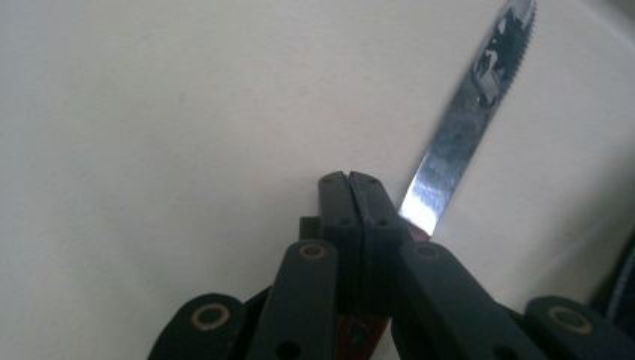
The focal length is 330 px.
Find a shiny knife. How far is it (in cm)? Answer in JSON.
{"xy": [468, 122], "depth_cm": 11.4}
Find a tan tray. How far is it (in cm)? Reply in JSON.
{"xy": [165, 126], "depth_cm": 12.3}
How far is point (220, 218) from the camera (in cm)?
11.6
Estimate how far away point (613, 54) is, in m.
0.114
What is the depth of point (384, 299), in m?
0.077
